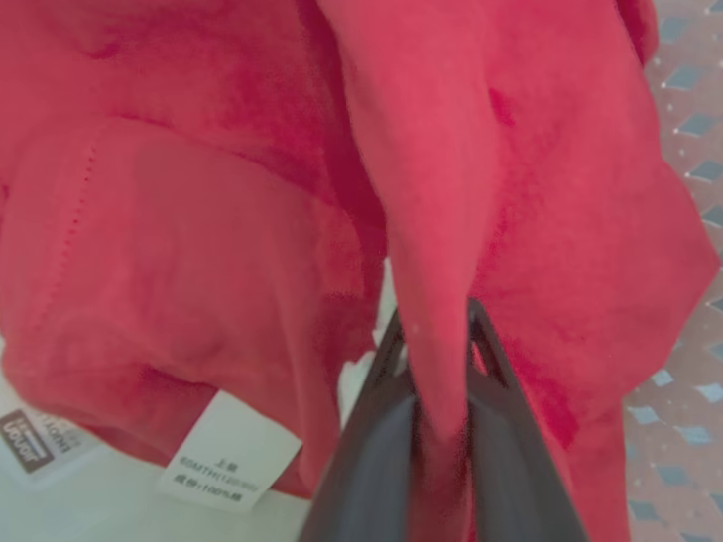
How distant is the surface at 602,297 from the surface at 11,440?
15.7 centimeters
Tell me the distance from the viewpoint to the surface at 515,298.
10.2 centimeters
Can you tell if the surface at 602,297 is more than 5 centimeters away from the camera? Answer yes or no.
yes
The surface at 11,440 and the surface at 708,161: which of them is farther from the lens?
the surface at 11,440
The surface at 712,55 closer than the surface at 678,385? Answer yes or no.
yes
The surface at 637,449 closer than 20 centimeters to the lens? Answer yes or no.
yes
